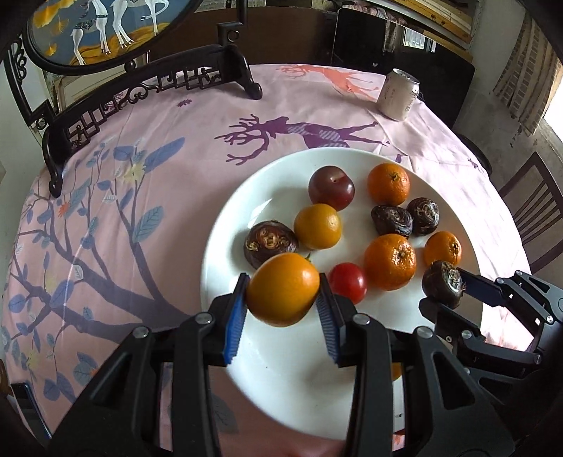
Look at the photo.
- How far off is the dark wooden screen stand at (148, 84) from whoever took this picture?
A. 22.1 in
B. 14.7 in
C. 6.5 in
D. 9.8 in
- D. 9.8 in
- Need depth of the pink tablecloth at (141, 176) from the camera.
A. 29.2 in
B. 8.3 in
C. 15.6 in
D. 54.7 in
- B. 8.3 in
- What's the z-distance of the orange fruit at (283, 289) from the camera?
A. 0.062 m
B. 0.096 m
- B. 0.096 m
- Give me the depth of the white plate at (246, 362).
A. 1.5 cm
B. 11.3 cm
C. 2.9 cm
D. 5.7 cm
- B. 11.3 cm
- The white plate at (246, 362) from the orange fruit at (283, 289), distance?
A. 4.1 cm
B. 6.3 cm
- B. 6.3 cm
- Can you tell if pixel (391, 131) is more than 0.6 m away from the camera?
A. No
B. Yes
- A. No
